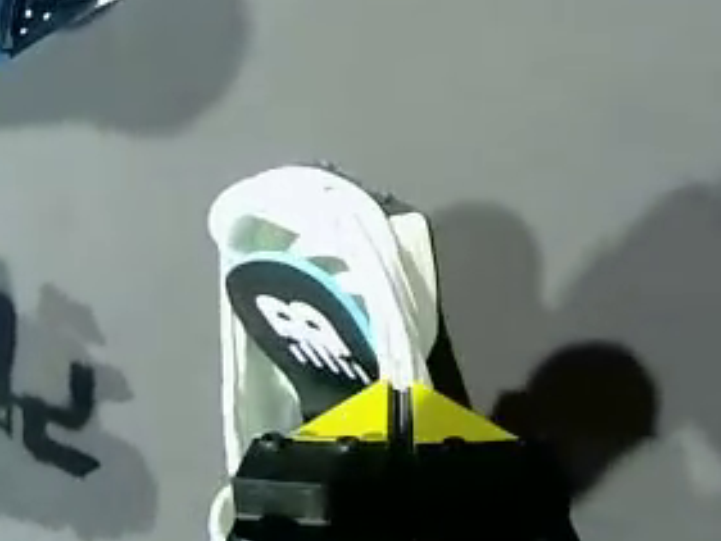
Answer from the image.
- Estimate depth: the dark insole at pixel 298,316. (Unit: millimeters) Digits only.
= 215
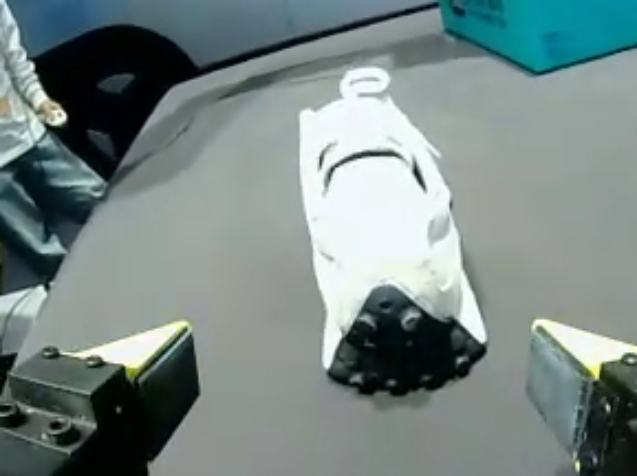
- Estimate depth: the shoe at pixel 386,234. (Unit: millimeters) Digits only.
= 203
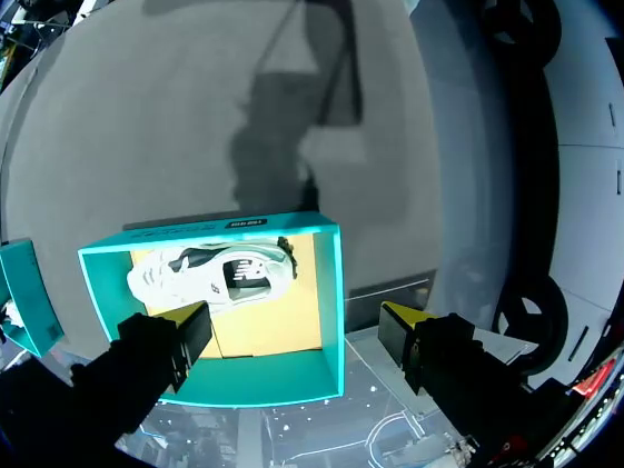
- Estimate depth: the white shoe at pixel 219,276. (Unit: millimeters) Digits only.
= 288
